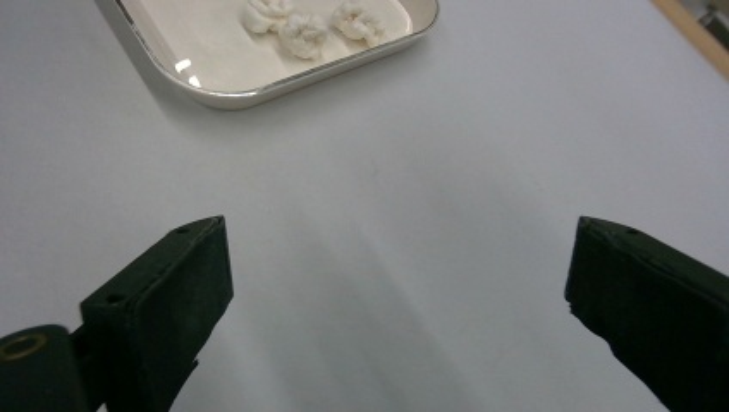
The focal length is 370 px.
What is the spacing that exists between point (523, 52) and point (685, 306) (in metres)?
0.21

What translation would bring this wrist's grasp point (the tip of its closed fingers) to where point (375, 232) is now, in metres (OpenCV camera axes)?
(-0.004, 0.003, 0.048)

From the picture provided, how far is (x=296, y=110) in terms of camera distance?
6.82 inches

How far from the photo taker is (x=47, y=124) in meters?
0.14

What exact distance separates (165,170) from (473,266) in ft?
0.44

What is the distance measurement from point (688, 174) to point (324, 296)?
245mm

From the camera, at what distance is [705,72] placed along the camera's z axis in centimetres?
28.7

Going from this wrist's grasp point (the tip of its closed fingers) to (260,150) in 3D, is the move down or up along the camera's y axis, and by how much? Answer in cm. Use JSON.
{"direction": "up", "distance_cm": 3.3}

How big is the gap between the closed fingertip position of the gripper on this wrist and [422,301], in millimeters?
54

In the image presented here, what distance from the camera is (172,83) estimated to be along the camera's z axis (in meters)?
0.14

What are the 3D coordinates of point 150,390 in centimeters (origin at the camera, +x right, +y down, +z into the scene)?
(-3.5, 3.0, 6.1)

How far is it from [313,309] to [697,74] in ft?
1.11

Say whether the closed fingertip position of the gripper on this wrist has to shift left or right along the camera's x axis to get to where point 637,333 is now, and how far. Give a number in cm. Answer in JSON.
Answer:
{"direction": "right", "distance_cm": 4.4}

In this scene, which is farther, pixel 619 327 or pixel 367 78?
pixel 367 78

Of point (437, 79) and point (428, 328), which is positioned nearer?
point (428, 328)

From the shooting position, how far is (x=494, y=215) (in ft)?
0.59

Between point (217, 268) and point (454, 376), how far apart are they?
0.11m

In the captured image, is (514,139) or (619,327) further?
(514,139)

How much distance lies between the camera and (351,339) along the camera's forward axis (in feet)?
0.46

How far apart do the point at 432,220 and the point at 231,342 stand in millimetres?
97

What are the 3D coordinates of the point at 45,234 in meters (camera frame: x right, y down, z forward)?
(-0.109, 0.009, 0.127)

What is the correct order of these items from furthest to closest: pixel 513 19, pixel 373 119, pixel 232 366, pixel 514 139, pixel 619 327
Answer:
pixel 513 19, pixel 514 139, pixel 373 119, pixel 232 366, pixel 619 327

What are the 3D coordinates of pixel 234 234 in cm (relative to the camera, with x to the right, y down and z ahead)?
(-5.0, 1.1, 14.4)

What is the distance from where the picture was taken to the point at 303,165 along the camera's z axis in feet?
0.54

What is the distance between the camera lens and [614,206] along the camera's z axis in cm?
20.6

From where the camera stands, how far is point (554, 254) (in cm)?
18.2

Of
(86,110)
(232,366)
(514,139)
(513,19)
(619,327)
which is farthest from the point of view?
(513,19)
